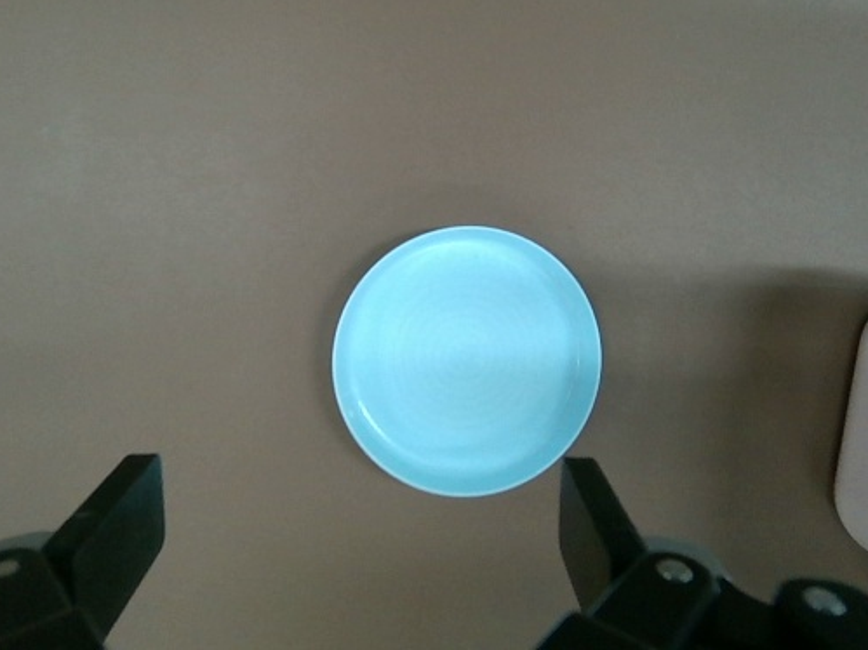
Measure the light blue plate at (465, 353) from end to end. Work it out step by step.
Actual size ≈ 18.7 cm
Edges: (467, 226), (467, 496)
Size in the image = 496 − 226 = 270 px
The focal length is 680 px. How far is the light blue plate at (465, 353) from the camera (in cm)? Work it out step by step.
Distance = focal length × actual size ÷ size in the image = 680 × 18.7 ÷ 270 = 47.1 cm
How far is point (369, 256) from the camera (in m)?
0.475
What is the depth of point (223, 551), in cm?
46.8
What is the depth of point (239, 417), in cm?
46.8
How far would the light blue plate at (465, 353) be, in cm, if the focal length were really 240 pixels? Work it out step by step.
Distance = focal length × actual size ÷ size in the image = 240 × 18.7 ÷ 270 = 16.6 cm
